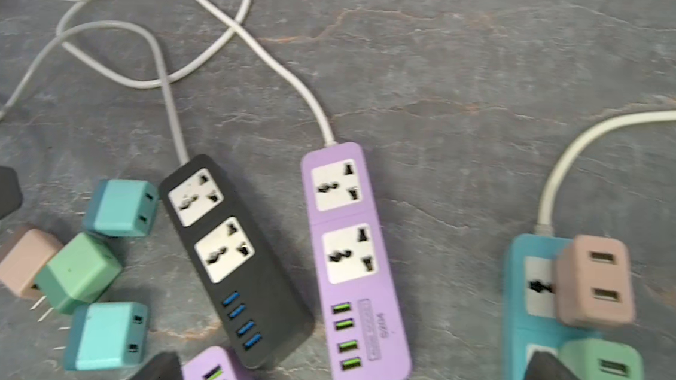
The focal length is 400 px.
I want to know how far the purple power strip at 371,362 is from the camera. (Unit: centimeters) No need to be exact.
25
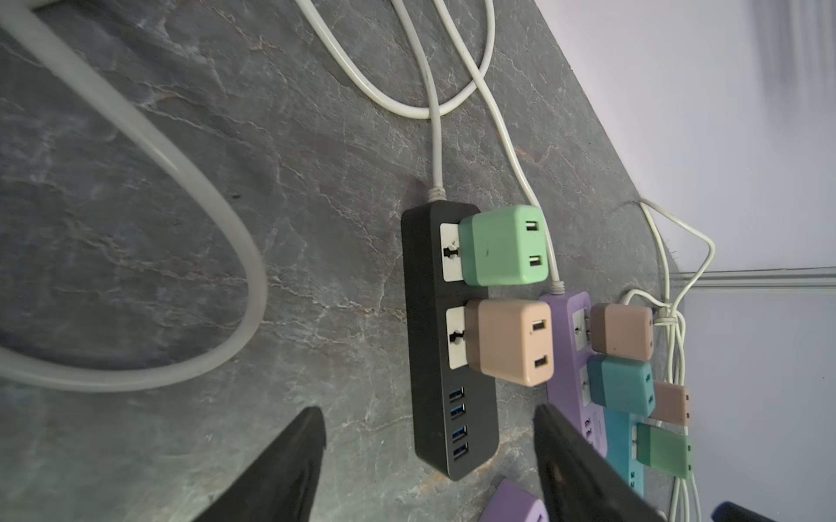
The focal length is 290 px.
I want to know how far the beige plug at 506,325 is from the camera. (Unit: centimeters) No need to be exact.
16
